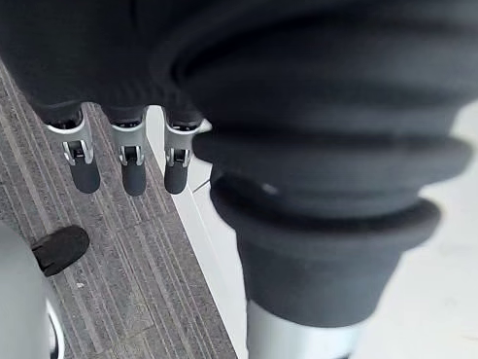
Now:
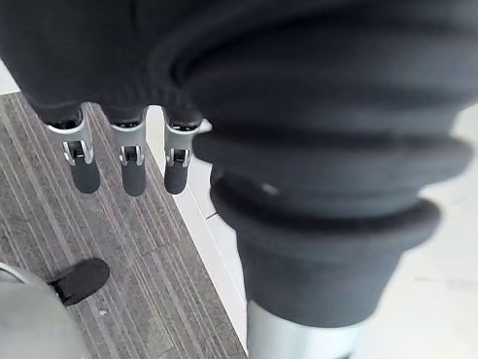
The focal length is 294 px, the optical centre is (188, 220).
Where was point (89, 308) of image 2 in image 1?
[66, 280]
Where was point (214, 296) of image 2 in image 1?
[198, 275]
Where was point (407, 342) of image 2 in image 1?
[395, 319]
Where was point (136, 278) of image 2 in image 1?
[117, 252]
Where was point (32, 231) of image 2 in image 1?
[8, 194]
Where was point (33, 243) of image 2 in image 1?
[8, 207]
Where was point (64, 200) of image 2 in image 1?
[44, 165]
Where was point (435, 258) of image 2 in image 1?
hidden
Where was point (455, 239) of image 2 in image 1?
[456, 194]
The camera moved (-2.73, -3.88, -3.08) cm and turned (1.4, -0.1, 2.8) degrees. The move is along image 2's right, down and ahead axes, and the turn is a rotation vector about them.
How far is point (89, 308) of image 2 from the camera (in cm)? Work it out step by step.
In image 1: (66, 280)
Lens distortion: small
With the camera's turn undone = (66, 280) rotated by (-1.4, 0.1, -2.8) degrees = (69, 293)
Shift in x = 69 - 89 = -20 px
Pixels from centre = 69 - 188 = -119 px
Depth = (focal length × move right - pixels from centre × move ahead) / shift = (294 × (-2.73) - (-119) × (-3.08)) / (-20) = (-802.62 - 366.52) / (-20) = -1169.14 / (-20) = 58.5 cm
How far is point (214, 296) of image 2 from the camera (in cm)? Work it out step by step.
In image 1: (198, 275)
Lens distortion: small
With the camera's turn undone = (198, 275) rotated by (-1.4, 0.1, -2.8) degrees = (201, 282)
Shift in y = 282 - 296 = -14 px
Pixels from centre = 282 - 220 = 62 px
Depth = (focal length × move down - pixels from centre × move ahead) / shift = (294 × (-3.88) - 62 × (-3.08)) / (-14) = (-1140.72 - (-190.96)) / (-14) = -949.76 / (-14) = 67.8 cm
